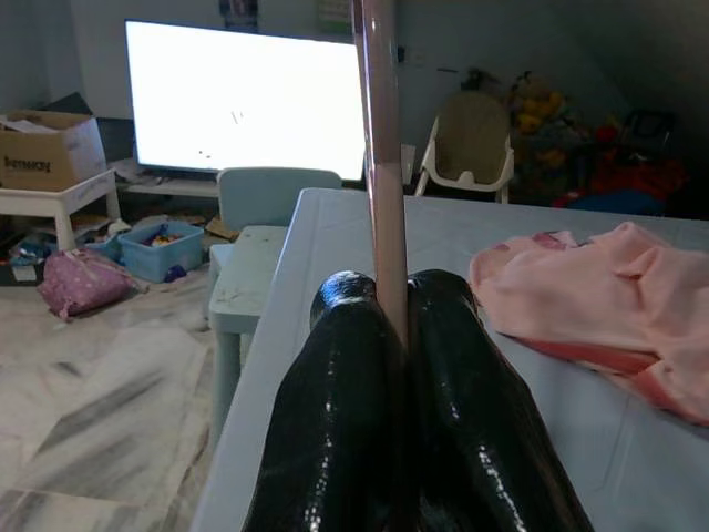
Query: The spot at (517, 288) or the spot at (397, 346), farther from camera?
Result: The spot at (517, 288)
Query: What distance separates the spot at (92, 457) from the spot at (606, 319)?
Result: About 119.1 cm
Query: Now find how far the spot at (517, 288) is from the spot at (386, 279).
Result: About 28.6 cm
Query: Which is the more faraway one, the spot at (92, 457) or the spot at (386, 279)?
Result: The spot at (92, 457)
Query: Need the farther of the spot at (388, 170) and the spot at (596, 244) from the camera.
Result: The spot at (596, 244)
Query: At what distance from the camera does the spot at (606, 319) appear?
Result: About 29.5 cm
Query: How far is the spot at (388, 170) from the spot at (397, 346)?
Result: About 3.5 cm
